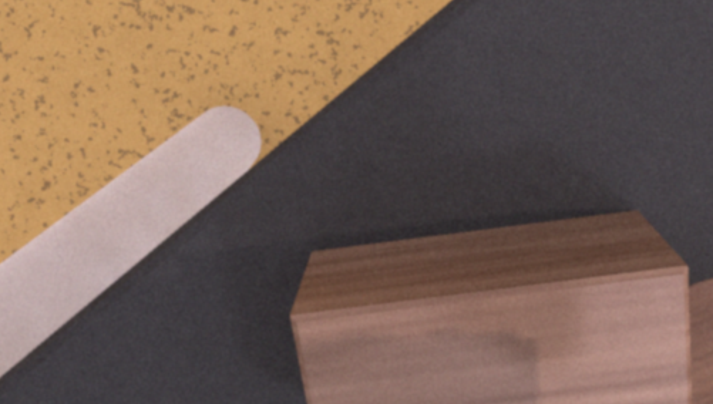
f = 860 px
Of the spot at pixel (335, 111) and the block @ (495, 357), the camera is closer to the block @ (495, 357).
As far as I can tell, the spot at pixel (521, 177) is 19.3 centimetres from the camera.
The spot at pixel (197, 101) is at a depth of 116.1 centimetres.
The z-distance from the camera to the spot at pixel (500, 349) is 16.1 centimetres.
Taking depth into account, the spot at pixel (292, 241) and the spot at pixel (185, 320) are 3.3 centimetres apart.
The spot at pixel (521, 177) and the block @ (495, 357) are 4.9 centimetres apart.
The range from the camera to the spot at pixel (292, 241) is 20.1 centimetres.
